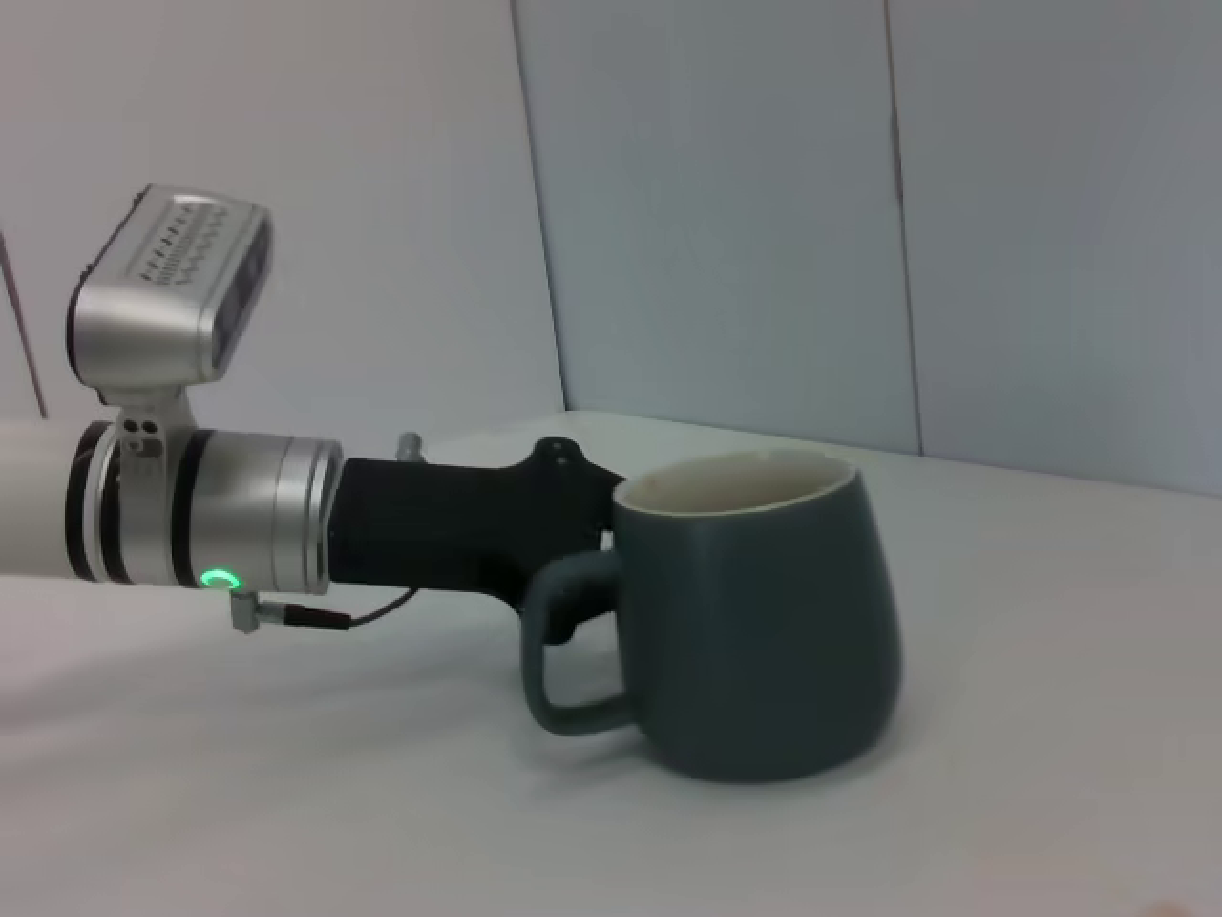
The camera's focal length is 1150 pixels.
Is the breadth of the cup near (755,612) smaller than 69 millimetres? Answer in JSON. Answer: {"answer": false}
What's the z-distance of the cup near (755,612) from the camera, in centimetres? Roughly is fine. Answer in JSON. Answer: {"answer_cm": 35}
